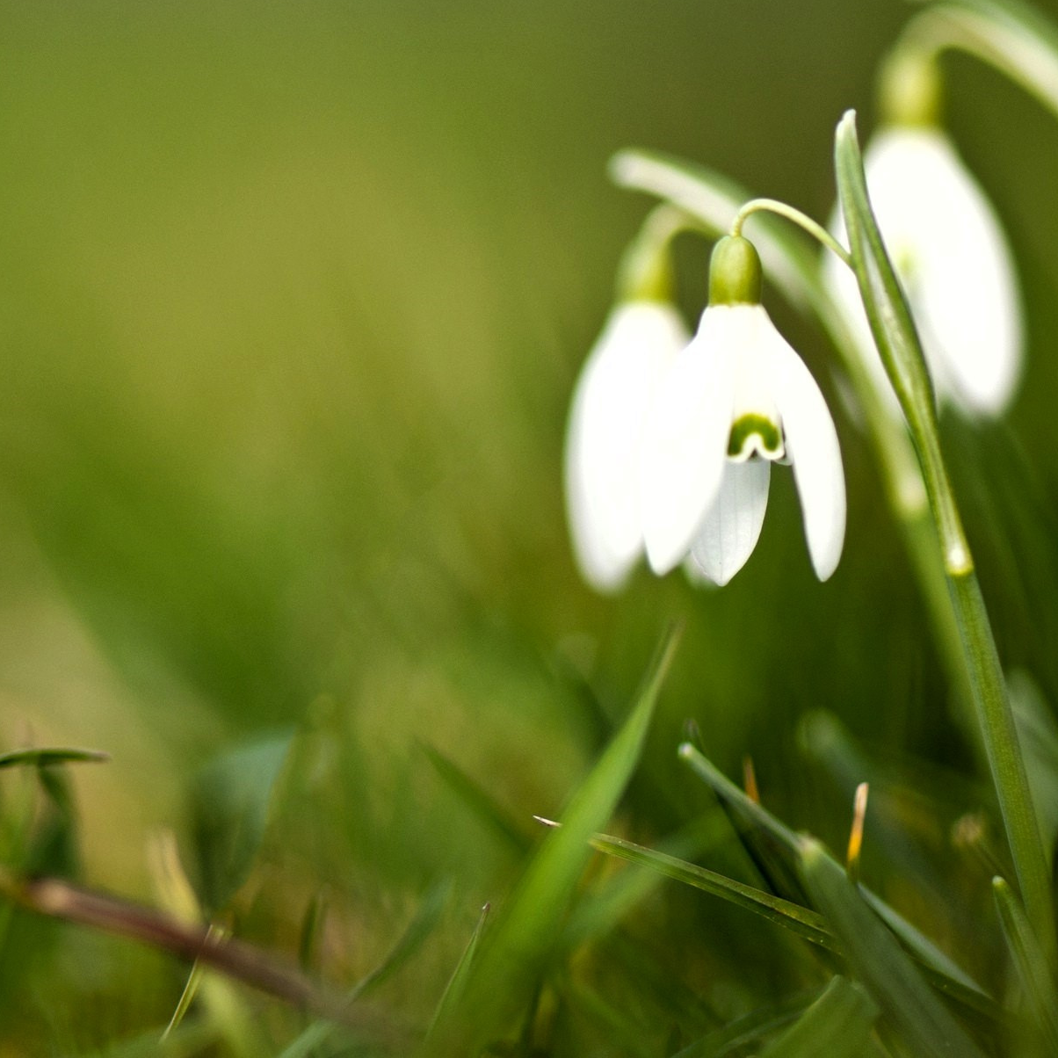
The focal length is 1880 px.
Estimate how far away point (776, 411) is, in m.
0.152
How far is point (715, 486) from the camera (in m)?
0.151
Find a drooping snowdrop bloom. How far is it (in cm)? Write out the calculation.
Location: (735, 438)
Edge pixels: (727, 582), (744, 240)
Span in the image = sqrt((744 - 727)**2 + (582 - 240)**2) = 342 px
Actual span ~ 2.8 cm
Depth = focal length * actual span / span in the image = 1880 * 2.8 / 342 = 15.4 cm
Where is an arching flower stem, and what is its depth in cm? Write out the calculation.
Location: (949, 537)
Edge pixels: (848, 112), (1050, 955)
Span in the image = sqrt((1050 - 848)**2 + (955 - 112)**2) = 867 px
Actual span ~ 6.6 cm
Depth = focal length * actual span / span in the image = 1880 * 6.6 / 867 = 14.3 cm
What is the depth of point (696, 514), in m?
0.152
